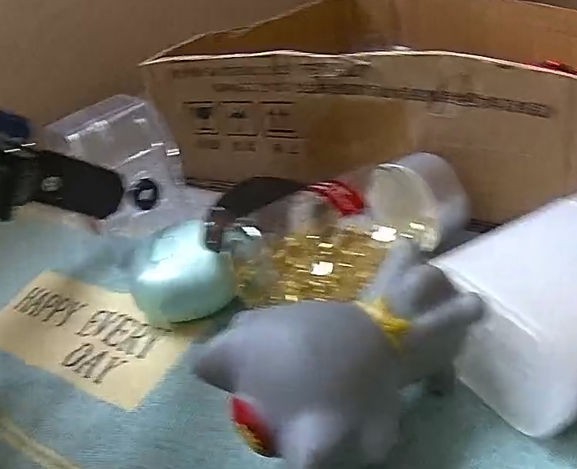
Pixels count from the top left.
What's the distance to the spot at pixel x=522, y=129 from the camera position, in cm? 21.5 centimetres.
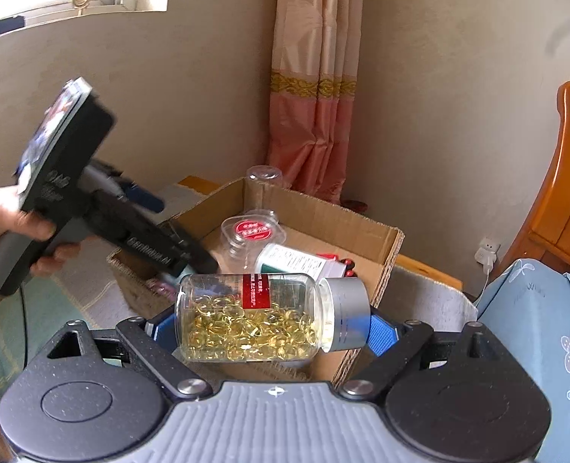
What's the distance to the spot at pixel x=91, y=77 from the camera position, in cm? 32.5 centimetres.
